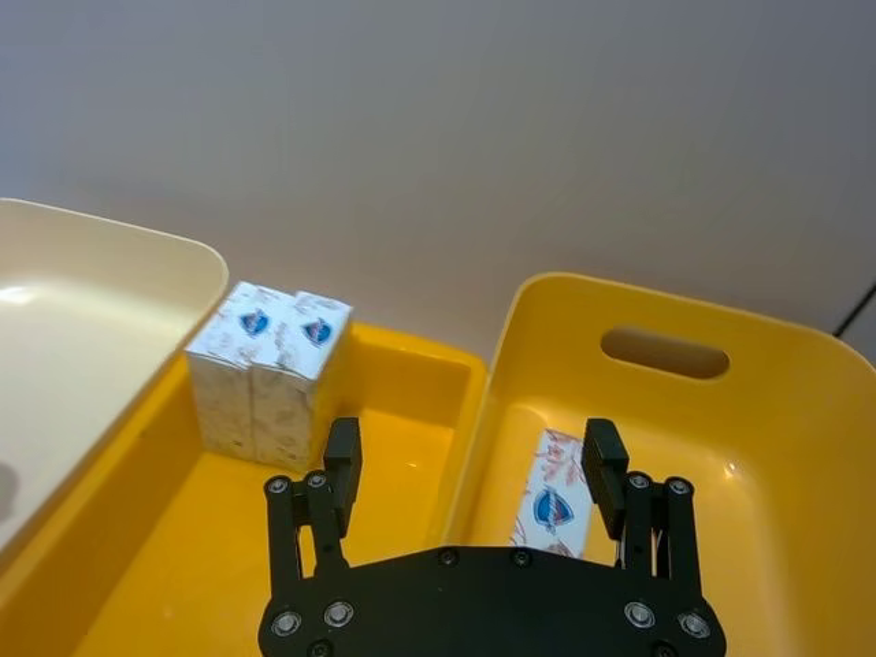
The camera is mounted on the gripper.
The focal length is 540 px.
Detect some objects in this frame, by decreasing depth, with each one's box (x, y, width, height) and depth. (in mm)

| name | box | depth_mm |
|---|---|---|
| yellow plastic bin | [448, 274, 428, 383] | 344 |
| yellow plastic bin | [0, 324, 486, 333] | 302 |
| white soap box | [186, 282, 108, 178] | 276 |
| white soap box | [250, 292, 102, 177] | 275 |
| white soap box | [509, 428, 84, 130] | 272 |

